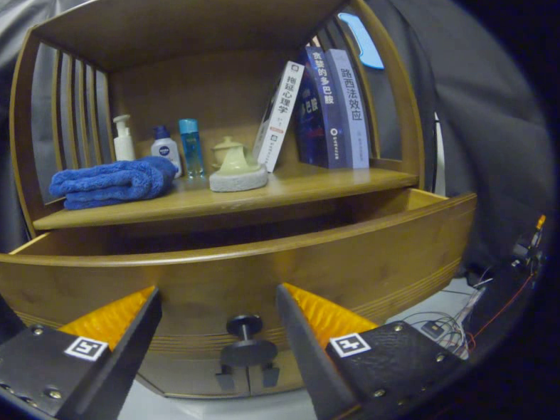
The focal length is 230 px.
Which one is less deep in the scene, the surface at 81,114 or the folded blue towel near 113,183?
The folded blue towel near 113,183.
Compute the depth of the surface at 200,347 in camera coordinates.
Approximately 0.147 metres.
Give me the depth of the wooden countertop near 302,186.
Approximately 0.280 metres.
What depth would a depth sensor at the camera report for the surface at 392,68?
Approximately 0.252 metres.
